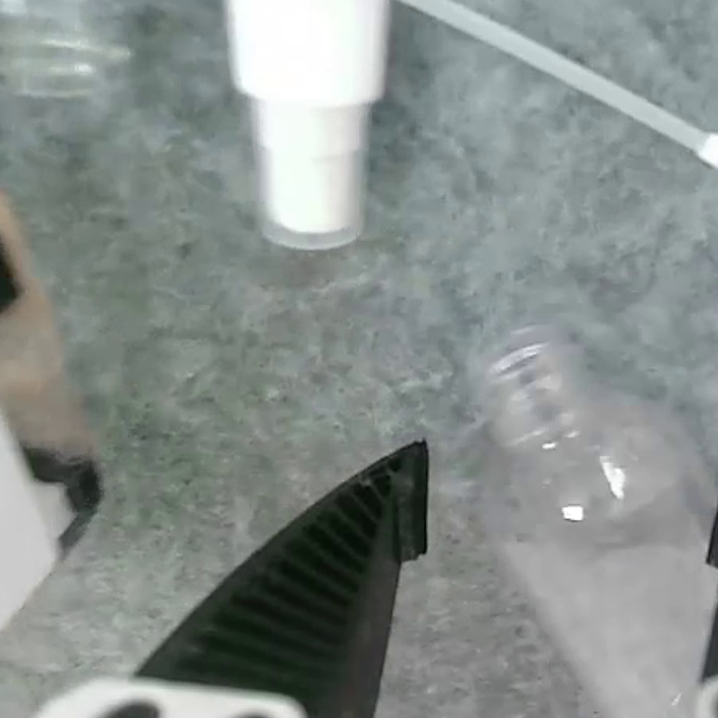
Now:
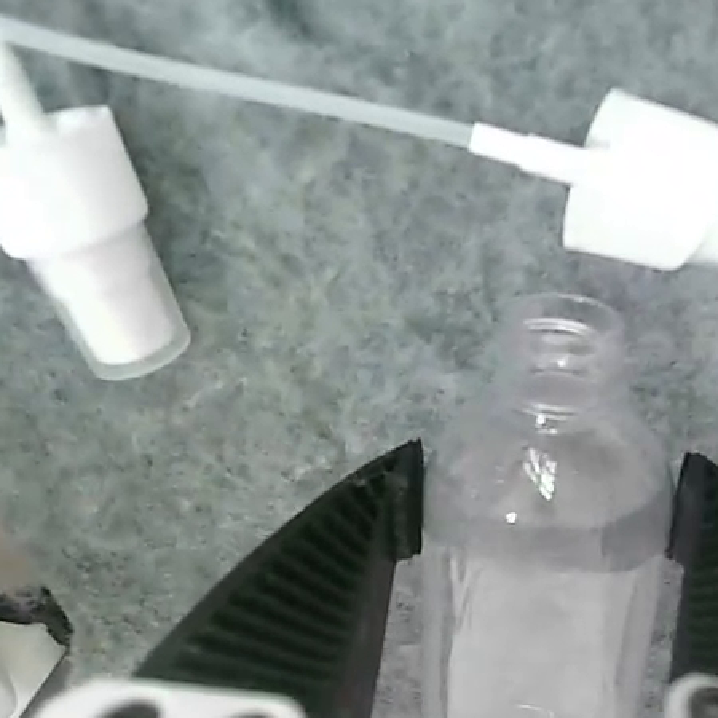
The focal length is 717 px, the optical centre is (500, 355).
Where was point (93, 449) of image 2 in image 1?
[200, 314]
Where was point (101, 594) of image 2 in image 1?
[146, 466]
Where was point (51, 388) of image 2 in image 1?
[180, 242]
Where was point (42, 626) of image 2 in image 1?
[63, 487]
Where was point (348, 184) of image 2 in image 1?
[570, 120]
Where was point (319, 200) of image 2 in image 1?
[535, 127]
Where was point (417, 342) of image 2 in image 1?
[572, 285]
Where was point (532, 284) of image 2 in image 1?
[694, 258]
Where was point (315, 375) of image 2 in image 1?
[464, 293]
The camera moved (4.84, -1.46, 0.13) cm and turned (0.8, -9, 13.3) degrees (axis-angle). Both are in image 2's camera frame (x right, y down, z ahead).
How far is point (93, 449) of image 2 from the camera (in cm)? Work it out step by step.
In image 1: (200, 314)
Lens distortion: small
Corrected for the turn = (200, 314) rotated by (-0.8, 9, -13.3) degrees = (324, 380)
Disparity in x = 324 - 93 = 231 px
Pixels from centre = 324 - 500 = -176 px
Depth = (focal length * move right - pixels from centre * move ahead) / disparity = (717 * 4.84 - (-176) * 0.13) / 231 = (3470.28 - (-22.88)) / 231 = 3493.16 / 231 = 15.1 cm
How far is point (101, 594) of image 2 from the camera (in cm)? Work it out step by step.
In image 1: (146, 466)
Lens distortion: small
Corrected for the turn = (146, 466) rotated by (-0.8, 9, -13.3) degrees = (309, 531)
Disparity in x = 309 - 101 = 208 px
Pixels from centre = 309 - 500 = -191 px
Depth = (focal length * move right - pixels from centre * move ahead) / disparity = (717 * 4.84 - (-191) * 0.13) / 208 = (3470.28 - (-24.83)) / 208 = 3495.11 / 208 = 16.8 cm
